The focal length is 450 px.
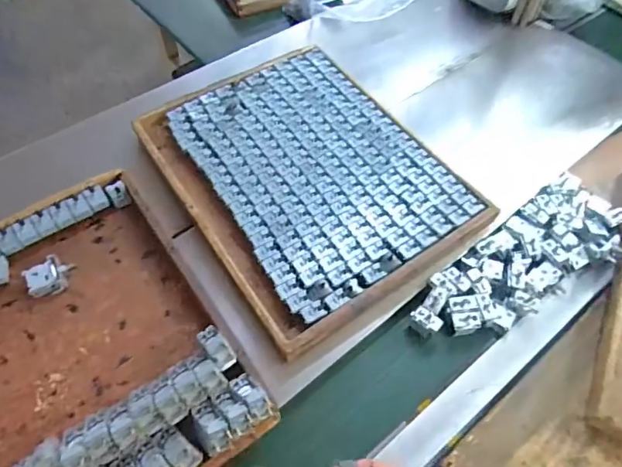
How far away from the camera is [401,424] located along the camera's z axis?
2.009 feet

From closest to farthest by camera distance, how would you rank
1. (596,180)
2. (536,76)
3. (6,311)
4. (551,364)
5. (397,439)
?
(6,311) → (397,439) → (551,364) → (596,180) → (536,76)

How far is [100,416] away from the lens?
0.475m

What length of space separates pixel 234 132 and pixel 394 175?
28.3 centimetres

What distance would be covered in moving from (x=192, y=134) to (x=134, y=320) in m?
0.351

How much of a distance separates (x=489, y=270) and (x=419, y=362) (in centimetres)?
18.5

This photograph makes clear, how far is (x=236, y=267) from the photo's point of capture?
0.647m

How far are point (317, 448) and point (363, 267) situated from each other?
9.82 inches

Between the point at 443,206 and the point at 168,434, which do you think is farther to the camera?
the point at 443,206

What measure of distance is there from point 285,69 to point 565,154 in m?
0.566

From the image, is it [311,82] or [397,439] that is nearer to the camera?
[397,439]

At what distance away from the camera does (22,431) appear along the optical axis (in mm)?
494

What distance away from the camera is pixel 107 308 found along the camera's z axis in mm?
557

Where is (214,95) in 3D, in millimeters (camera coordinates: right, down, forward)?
(-176, -252, 825)

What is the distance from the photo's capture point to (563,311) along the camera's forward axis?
68.8 cm

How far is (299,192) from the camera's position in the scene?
0.717m

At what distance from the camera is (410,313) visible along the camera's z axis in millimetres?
667

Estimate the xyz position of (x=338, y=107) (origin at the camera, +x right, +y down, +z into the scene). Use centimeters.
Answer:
(4.9, -22.7, 81.5)

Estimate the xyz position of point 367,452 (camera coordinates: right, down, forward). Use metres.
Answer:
(0.074, 0.289, 0.596)

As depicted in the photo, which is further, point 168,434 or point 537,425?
point 537,425

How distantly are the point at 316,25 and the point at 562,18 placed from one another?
0.577 meters

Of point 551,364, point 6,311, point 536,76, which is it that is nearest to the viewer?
point 6,311

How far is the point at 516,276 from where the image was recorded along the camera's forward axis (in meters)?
0.700
